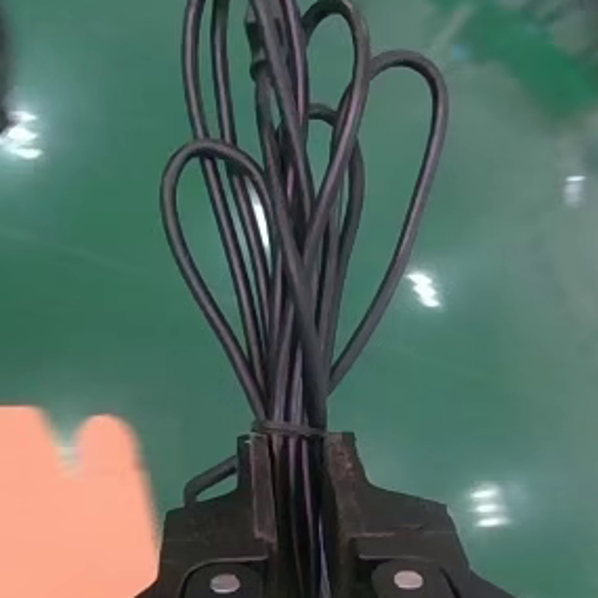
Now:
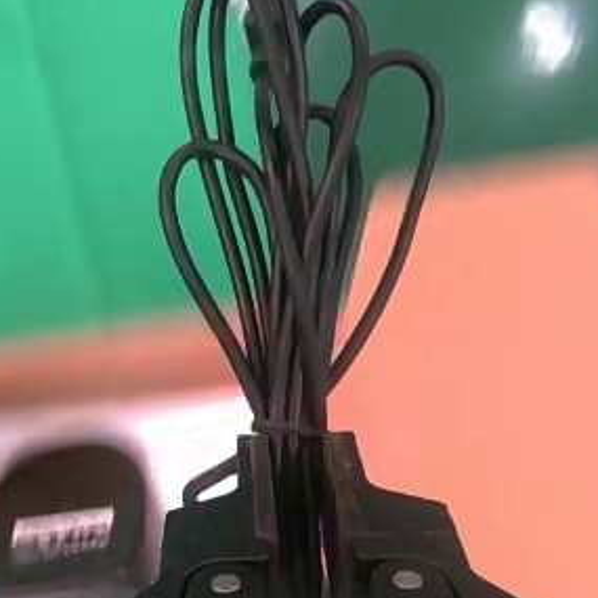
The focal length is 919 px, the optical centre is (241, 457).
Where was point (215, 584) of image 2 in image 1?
on the gripper
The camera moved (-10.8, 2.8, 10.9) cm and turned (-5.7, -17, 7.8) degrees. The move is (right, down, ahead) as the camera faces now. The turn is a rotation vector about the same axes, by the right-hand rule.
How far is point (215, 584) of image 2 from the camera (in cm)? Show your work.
Match in image 1: it moves with the camera, so can't triangulate
Estimated depth ≈ 11.3 cm
